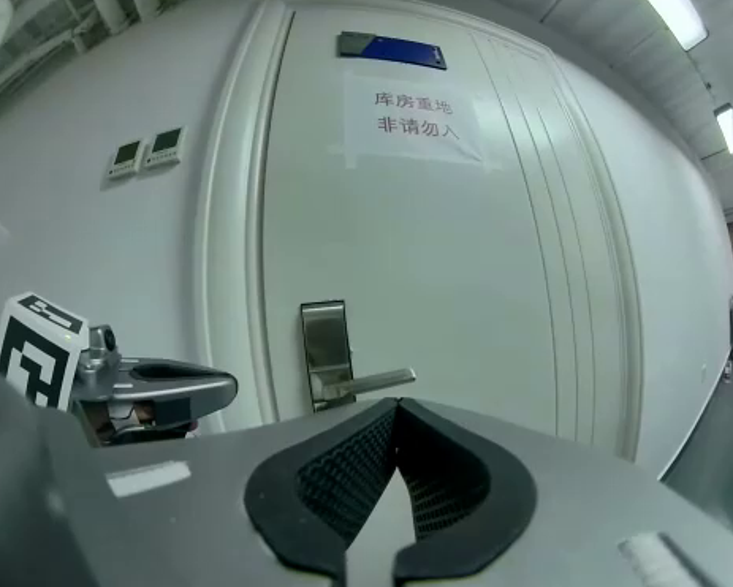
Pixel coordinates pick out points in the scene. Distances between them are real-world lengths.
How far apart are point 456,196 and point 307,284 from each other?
12.65 inches

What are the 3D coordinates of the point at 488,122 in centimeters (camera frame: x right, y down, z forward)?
(28.1, -41.7, 45.4)

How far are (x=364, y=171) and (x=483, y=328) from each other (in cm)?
36.3

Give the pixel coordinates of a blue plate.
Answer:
(391, 51)

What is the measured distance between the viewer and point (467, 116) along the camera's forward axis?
44.9cm

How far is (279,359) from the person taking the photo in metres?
0.368

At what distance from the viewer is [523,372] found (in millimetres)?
405

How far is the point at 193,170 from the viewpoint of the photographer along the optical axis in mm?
377

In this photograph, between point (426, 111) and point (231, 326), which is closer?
point (231, 326)

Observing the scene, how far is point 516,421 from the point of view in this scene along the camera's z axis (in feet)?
1.296

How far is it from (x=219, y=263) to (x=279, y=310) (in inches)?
4.89

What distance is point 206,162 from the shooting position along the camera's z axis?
36.5 centimetres

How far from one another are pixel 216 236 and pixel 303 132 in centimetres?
24.8

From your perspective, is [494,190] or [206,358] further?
[494,190]

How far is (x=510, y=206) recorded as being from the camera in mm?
437

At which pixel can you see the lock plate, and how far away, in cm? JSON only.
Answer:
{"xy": [322, 342], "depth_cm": 36.8}

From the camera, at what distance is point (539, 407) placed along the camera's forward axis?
1.317 feet

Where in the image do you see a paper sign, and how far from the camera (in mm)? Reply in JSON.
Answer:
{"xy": [415, 124], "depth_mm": 431}

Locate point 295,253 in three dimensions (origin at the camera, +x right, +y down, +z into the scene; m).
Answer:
(-0.116, -0.064, 0.386)
